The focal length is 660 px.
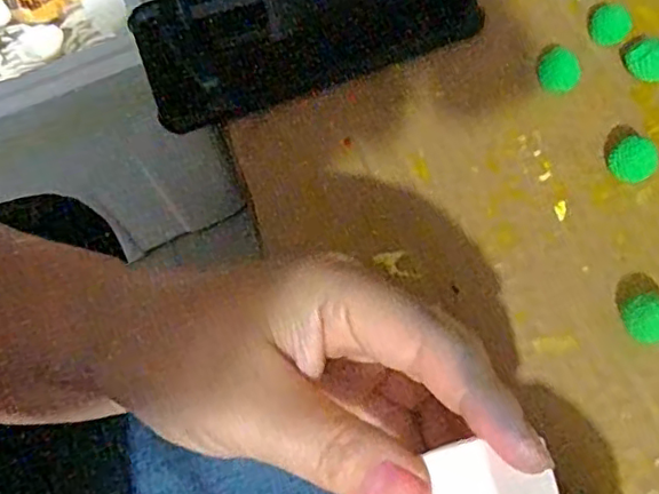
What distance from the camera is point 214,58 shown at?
0.310m

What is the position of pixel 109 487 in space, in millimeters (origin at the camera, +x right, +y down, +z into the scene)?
(-107, 116, 344)

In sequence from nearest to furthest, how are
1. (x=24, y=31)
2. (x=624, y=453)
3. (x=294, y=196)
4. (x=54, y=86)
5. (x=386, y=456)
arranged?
(x=386, y=456), (x=624, y=453), (x=294, y=196), (x=54, y=86), (x=24, y=31)

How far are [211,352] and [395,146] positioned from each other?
0.145m

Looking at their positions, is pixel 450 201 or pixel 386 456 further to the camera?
pixel 450 201

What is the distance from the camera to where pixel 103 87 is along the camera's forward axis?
22.46 inches

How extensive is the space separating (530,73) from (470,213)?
0.271 ft

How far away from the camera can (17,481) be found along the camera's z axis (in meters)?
0.334

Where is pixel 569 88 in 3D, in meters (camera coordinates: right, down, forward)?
(0.114, -0.075, 0.298)

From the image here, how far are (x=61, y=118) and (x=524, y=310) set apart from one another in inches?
18.00

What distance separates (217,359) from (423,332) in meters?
0.058

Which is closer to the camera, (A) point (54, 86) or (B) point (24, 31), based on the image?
(A) point (54, 86)

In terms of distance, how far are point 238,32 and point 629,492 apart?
25.4cm

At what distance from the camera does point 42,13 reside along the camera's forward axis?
33.88 inches

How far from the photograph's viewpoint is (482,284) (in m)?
0.267

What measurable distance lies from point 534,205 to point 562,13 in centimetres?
11.5

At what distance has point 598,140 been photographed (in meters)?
0.290

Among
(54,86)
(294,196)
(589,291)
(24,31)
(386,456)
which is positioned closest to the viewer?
(386,456)

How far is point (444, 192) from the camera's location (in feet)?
0.938

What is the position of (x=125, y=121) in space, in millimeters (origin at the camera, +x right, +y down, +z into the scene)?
(-180, -113, 589)

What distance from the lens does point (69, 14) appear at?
0.865 m

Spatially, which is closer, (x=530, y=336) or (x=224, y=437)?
(x=224, y=437)

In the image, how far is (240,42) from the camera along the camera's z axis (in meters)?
0.311
